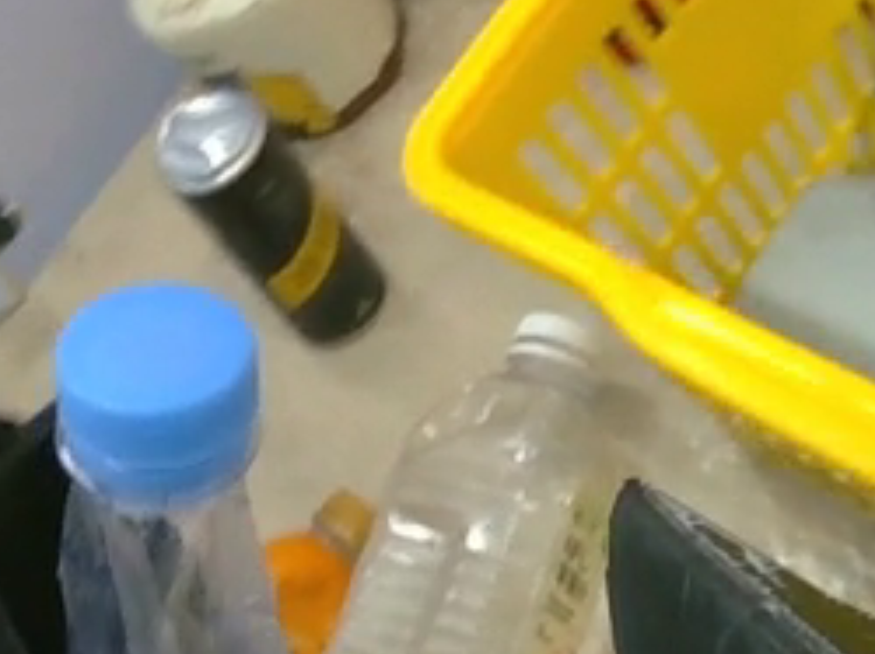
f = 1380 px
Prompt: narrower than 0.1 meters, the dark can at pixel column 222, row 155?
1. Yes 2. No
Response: 1.

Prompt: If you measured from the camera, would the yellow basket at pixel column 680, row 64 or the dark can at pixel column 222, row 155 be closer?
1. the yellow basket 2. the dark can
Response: 1.

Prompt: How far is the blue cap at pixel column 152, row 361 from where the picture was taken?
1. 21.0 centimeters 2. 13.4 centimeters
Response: 1.

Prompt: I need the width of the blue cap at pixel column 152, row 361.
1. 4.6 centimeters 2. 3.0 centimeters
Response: 2.

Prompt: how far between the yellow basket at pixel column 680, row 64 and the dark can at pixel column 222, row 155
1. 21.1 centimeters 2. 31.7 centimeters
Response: 1.

